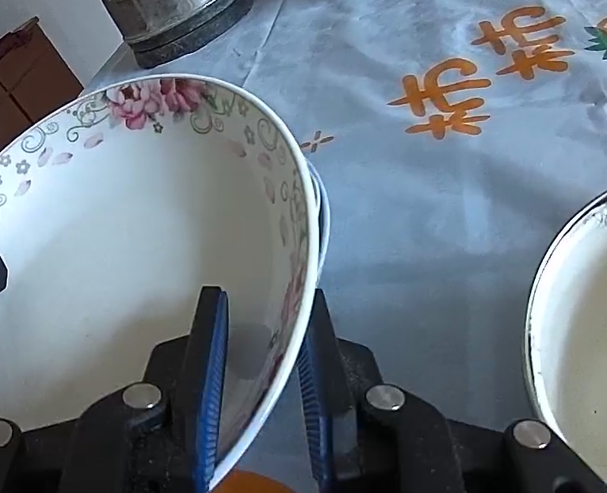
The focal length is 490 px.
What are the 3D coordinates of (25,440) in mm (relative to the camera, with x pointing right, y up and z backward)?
(-47, -36, -71)

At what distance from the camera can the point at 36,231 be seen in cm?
17.8

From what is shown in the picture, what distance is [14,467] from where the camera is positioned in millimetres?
63

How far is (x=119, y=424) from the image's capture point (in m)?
0.073

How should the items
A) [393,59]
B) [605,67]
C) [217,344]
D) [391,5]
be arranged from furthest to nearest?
[391,5] > [393,59] > [605,67] > [217,344]

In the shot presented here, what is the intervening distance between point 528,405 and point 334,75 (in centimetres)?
25.9

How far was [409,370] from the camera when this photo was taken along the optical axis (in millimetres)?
176

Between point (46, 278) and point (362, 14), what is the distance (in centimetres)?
33.3

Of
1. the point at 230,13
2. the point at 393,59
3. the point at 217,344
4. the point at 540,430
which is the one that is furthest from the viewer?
the point at 230,13

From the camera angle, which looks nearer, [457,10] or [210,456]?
[210,456]

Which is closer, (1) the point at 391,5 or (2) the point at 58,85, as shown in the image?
(1) the point at 391,5

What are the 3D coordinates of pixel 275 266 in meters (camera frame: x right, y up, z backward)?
(-0.008, -0.006, -0.133)

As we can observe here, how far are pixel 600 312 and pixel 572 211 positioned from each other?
6.1cm

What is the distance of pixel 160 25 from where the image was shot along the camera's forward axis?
0.474 meters

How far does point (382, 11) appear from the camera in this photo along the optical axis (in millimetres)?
367

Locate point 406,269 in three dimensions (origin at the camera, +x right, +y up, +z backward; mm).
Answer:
(44, -10, -206)

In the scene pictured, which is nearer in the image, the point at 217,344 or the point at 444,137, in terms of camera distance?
the point at 217,344

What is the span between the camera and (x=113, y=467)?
0.064 metres

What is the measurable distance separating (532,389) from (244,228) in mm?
93

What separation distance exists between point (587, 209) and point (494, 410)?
7.3 centimetres

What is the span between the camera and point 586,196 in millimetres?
187

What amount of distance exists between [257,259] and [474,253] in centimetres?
10.2

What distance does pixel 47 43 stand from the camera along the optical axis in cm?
205.9
